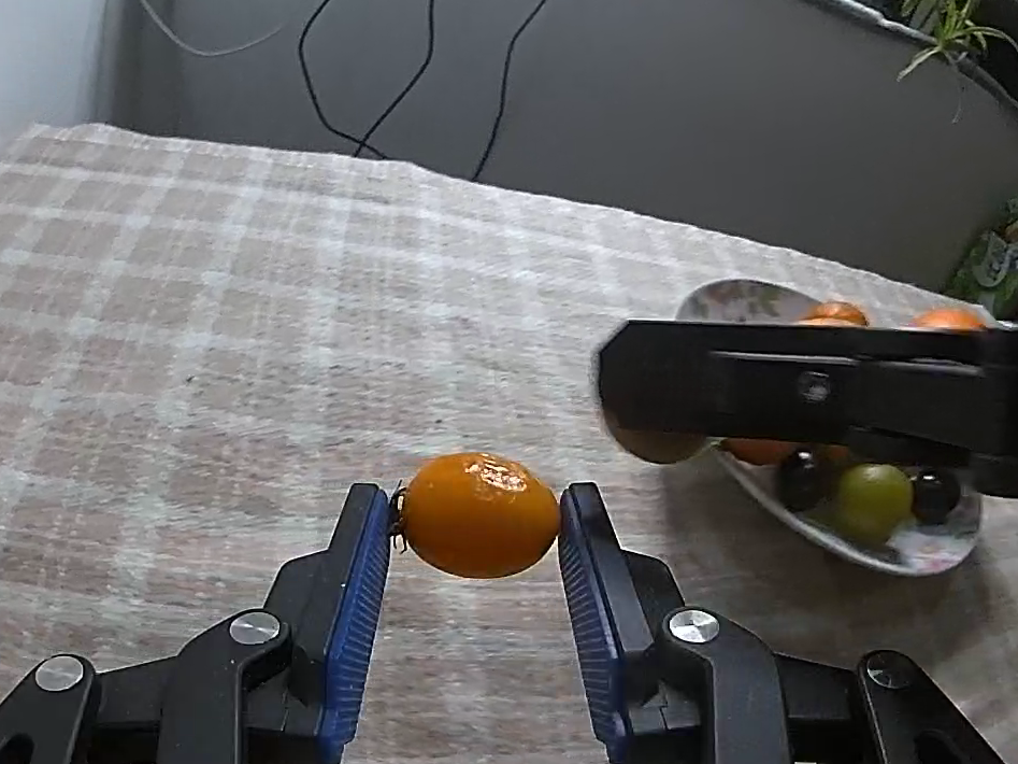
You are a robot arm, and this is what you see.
If the glossy orange fruit at 472,512 were packed so it is in the same image column as the green fruit at 872,498, would that mean pushing it right? yes
Does `assert z(the green fruit at 872,498) >= z(the glossy orange fruit at 472,512)` pass, with z the distance along the camera's optical axis? yes
If the robot grabbed the glossy orange fruit at 472,512 when it meant to grab the green fruit at 872,498, did it err to the left or right? left
Rebuilding this photo as paper cutout layers, should the green fruit at 872,498 be placed behind the glossy orange fruit at 472,512? yes
